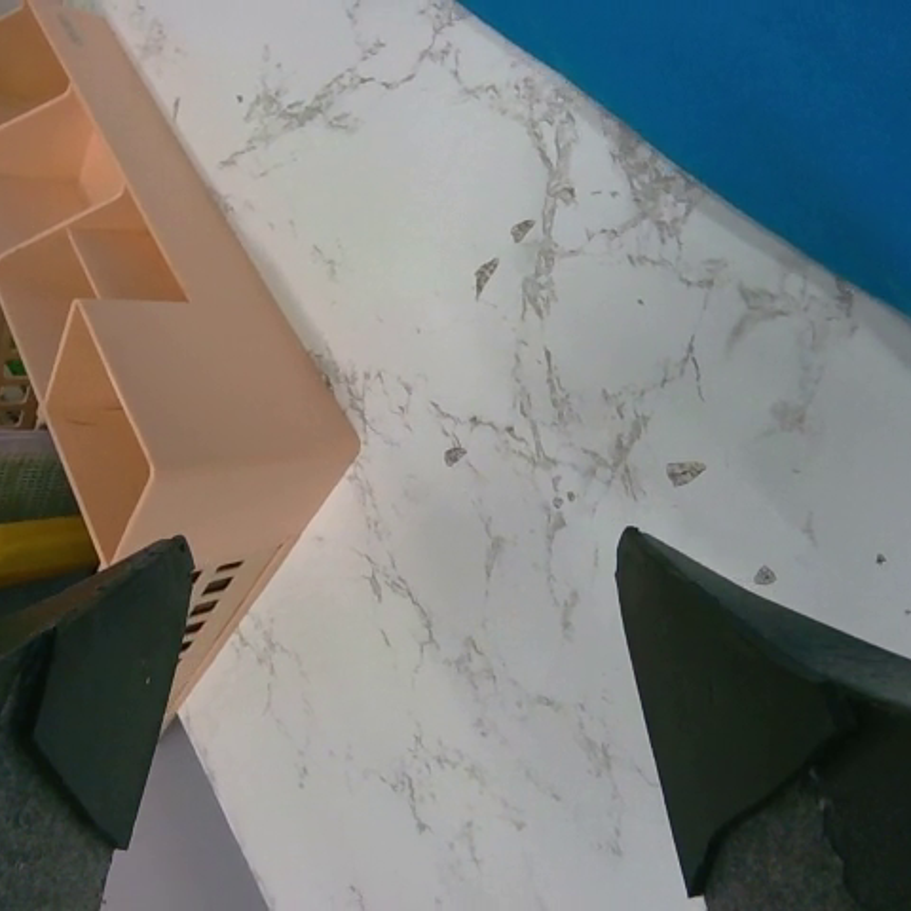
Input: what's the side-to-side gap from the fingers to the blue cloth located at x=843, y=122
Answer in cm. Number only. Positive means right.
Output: 9.7
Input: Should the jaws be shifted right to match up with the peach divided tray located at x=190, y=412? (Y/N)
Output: N.
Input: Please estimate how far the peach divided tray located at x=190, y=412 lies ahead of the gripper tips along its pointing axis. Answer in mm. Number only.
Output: 100
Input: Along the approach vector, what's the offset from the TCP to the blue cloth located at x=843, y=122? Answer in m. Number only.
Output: 0.078
